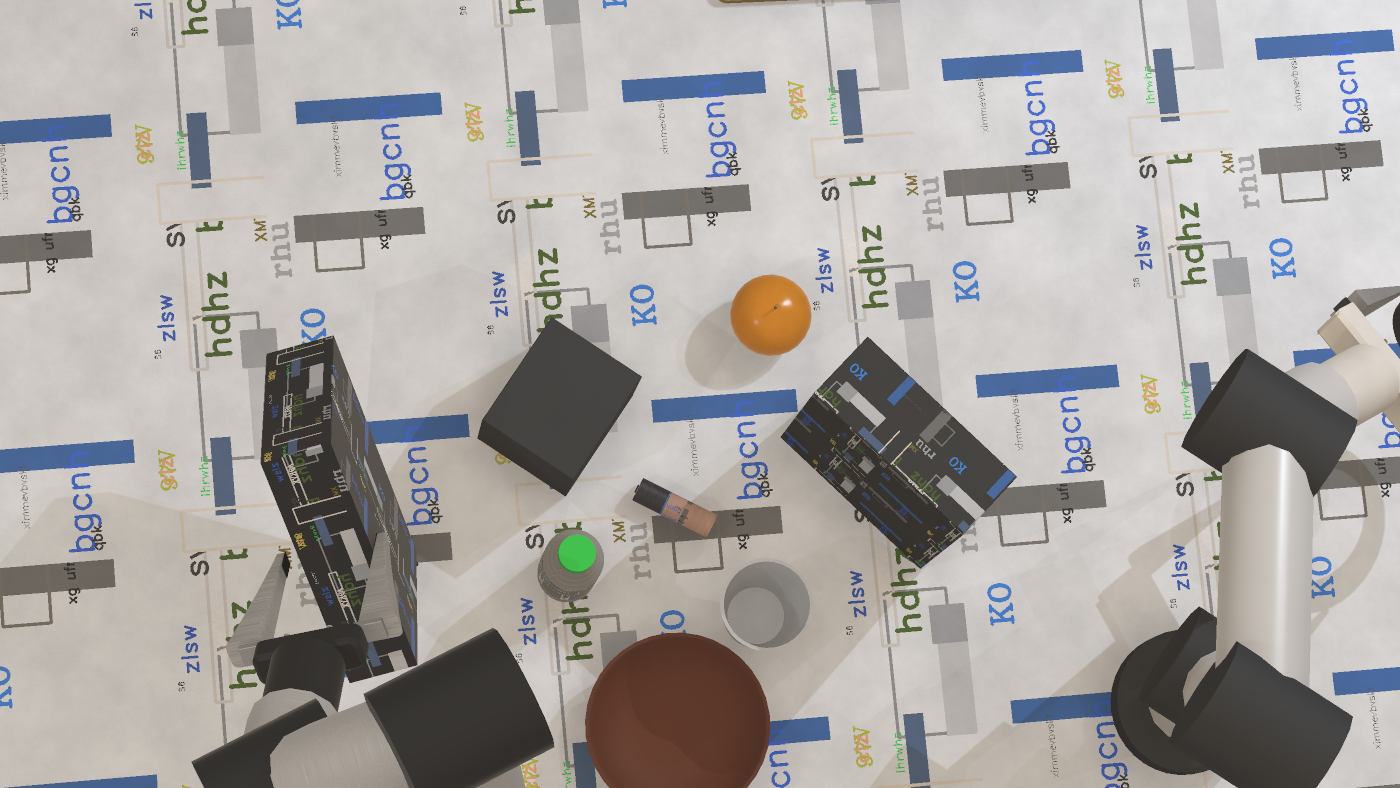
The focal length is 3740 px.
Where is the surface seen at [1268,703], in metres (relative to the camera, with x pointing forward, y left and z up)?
(2.709, -0.412, -0.224)

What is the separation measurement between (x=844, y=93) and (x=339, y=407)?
0.573 metres

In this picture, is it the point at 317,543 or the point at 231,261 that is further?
the point at 231,261

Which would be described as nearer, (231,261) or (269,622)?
(269,622)

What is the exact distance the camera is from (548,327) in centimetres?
307.4

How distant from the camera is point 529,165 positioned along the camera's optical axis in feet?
10.479

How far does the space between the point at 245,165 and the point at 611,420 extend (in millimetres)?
393

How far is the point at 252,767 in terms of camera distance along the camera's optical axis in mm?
2653

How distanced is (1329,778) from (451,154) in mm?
915

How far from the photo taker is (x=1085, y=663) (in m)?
3.168

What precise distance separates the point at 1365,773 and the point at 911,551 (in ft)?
1.421

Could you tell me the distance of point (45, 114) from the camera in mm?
3159

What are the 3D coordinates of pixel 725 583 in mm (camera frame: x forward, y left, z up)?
(3065, -21, -155)

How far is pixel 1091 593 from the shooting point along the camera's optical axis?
10.430ft

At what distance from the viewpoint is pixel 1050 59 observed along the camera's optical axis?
3257 mm

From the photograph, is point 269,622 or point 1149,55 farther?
point 1149,55

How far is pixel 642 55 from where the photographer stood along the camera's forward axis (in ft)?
10.566
